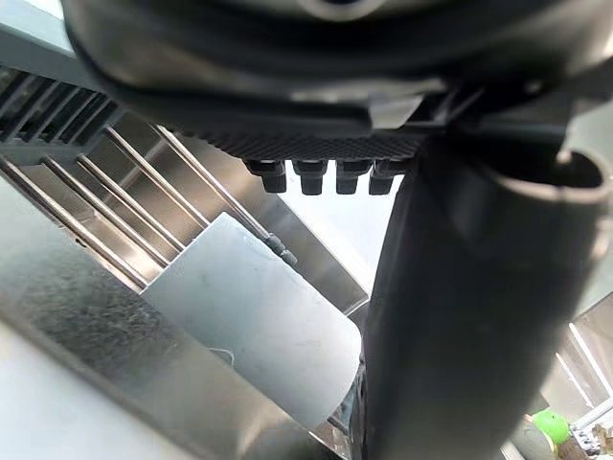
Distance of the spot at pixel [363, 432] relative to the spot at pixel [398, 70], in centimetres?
roughly 8.5 cm

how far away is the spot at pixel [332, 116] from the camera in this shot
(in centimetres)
Somewhere near 5.3 cm.

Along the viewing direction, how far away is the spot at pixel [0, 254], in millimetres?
70 mm.

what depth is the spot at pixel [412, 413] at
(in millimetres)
63 mm from the camera.

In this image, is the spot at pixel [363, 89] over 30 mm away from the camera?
yes

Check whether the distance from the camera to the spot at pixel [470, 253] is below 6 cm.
yes

